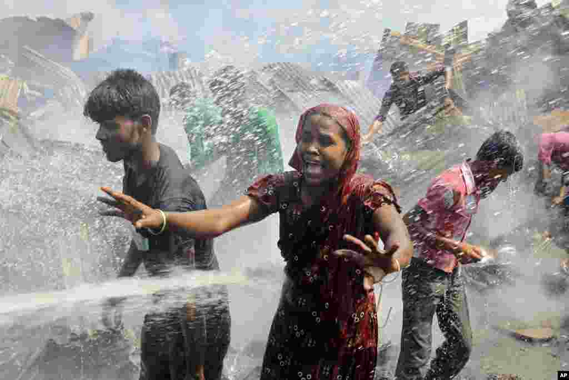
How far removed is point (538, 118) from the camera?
5.52 meters

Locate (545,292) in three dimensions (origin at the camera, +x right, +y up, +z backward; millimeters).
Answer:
(1969, -772, -4477)

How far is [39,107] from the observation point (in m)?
7.40

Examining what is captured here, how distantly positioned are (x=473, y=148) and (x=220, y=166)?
2.34m

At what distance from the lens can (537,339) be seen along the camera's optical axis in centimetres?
384

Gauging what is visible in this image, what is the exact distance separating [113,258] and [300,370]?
8.71ft

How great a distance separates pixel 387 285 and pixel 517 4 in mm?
3369

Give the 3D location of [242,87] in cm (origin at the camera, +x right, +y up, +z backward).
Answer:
(-42, 104, -600)

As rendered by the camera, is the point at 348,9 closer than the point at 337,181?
No

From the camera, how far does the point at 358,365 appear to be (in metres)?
1.84

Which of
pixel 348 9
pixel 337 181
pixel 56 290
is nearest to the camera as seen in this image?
pixel 337 181

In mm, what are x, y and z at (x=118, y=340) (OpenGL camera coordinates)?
(-959, -865, -3418)

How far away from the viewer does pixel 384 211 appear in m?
1.73

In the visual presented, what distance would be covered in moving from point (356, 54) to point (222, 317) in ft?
18.7

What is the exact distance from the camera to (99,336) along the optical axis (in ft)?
10.9

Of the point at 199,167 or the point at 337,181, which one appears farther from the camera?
the point at 199,167

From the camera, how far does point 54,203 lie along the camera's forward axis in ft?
14.9

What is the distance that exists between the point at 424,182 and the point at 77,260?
3.00m

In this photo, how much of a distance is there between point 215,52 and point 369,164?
3.25 m

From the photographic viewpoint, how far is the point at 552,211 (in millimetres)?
4930

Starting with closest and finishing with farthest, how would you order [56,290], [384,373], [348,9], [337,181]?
1. [337,181]
2. [384,373]
3. [56,290]
4. [348,9]

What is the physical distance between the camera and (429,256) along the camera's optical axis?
2.79m
